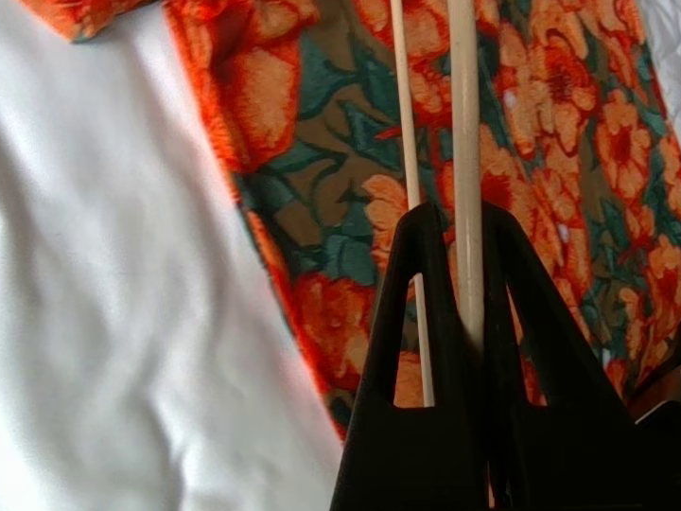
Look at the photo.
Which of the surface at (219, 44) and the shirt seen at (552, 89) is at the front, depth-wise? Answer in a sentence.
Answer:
Looking at the surface at (219, 44) and the shirt seen at (552, 89), the camera sits closer to the surface at (219, 44).
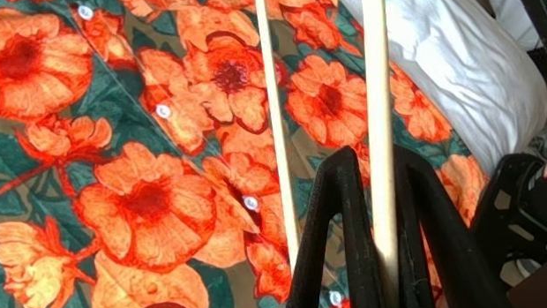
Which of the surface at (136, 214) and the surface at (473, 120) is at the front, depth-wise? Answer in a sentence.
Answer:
Looking at the surface at (136, 214) and the surface at (473, 120), the camera sits closer to the surface at (136, 214).
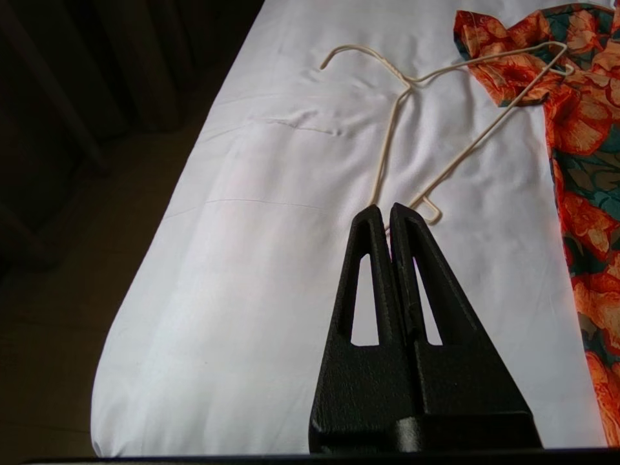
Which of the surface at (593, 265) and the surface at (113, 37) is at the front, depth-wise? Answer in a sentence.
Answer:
Looking at the surface at (593, 265) and the surface at (113, 37), the camera sits closer to the surface at (593, 265).
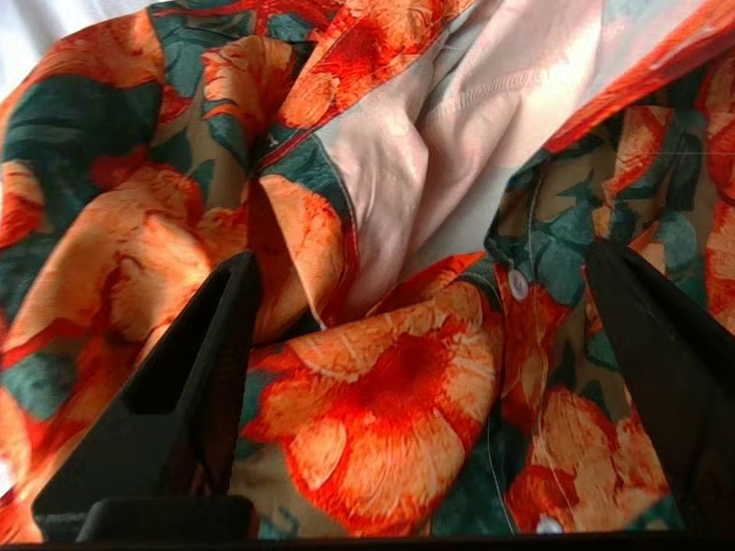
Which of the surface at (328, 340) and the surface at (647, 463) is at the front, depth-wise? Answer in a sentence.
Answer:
Looking at the surface at (328, 340) and the surface at (647, 463), the camera sits closer to the surface at (328, 340).
